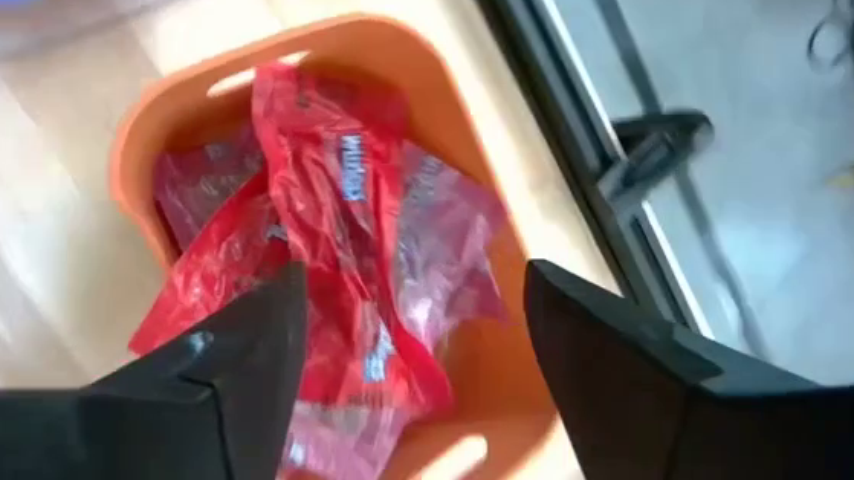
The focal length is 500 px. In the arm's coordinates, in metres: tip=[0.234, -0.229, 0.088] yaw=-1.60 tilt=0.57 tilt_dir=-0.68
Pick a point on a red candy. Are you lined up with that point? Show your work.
Red candy: pixel (339, 251)
Where the gripper would land: (361, 274)
Error right in the image: about -0.007 m
Error up in the image: about 0.007 m
Image right, in the arm's axes = (cos(yaw), sin(yaw)) = (cos(-1.60), sin(-1.60)) = (-0.029, -1.000)
Image up, in the arm's axes = (-sin(yaw), cos(yaw)) = (1.000, -0.029)
Move = error right * image right + error up * image up = -0.007 * (-0.029, -1.000) + 0.007 * (1.000, -0.029) = (0.007, 0.007) m
Goal = tip + move = (0.234, -0.229) + (0.007, 0.007) = (0.241, -0.222) m
Length of the move = sqrt(0.007^2 + 0.007^2) = 0.010 m
Lined up (within 0.02 m)? 0.010 < 0.02, so yes
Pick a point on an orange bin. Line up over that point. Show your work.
Orange bin: pixel (141, 130)
Where the gripper would land: (361, 274)
Error right in the image: about -0.063 m
Error up in the image: about 0.039 m
Image right, in the arm's axes = (cos(yaw), sin(yaw)) = (cos(-1.60), sin(-1.60)) = (-0.029, -1.000)
Image up, in the arm's axes = (-sin(yaw), cos(yaw)) = (1.000, -0.029)
Move = error right * image right + error up * image up = -0.063 * (-0.029, -1.000) + 0.039 * (1.000, -0.029) = (0.041, 0.062) m
Goal = tip + move = (0.234, -0.229) + (0.041, 0.062) = (0.275, -0.167) m
Length of the move = sqrt(0.041^2 + 0.062^2) = 0.074 m
Lined up before the move (within 0.02 m)? 0.074 >= 0.02, so no
